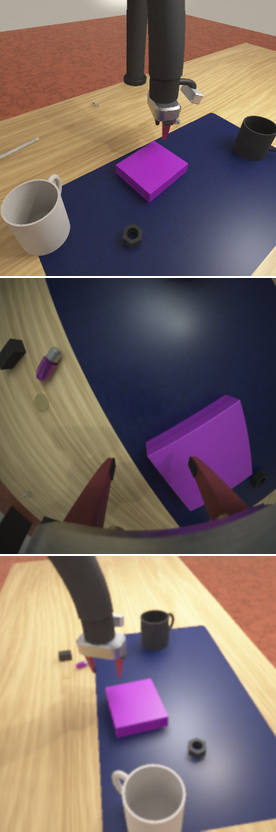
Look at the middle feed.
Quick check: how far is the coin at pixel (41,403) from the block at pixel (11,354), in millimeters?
about 72 millimeters

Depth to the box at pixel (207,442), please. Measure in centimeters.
about 12.3 centimeters

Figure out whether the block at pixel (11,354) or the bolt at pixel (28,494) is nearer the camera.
the block

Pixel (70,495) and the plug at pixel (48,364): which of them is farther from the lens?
pixel (70,495)

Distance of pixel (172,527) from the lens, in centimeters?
about 22.0 centimeters

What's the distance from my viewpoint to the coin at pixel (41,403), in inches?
about 5.4 inches

